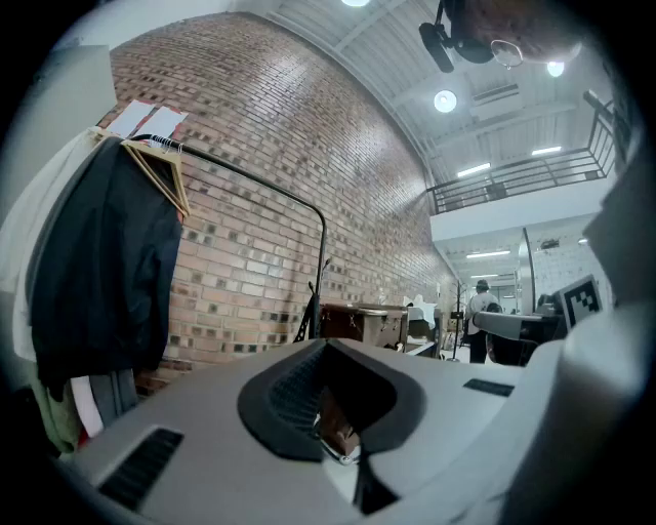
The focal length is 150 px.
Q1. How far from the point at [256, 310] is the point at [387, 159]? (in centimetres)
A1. Around 267.2 cm

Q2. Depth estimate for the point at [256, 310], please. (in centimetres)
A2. Around 75.7 cm

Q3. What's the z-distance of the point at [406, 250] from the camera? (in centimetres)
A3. Around 209.1 cm

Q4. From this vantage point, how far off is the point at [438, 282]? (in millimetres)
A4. Around 3418 mm

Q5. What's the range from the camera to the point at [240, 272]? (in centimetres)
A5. Around 72.2 cm

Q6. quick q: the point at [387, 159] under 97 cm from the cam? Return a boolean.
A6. False

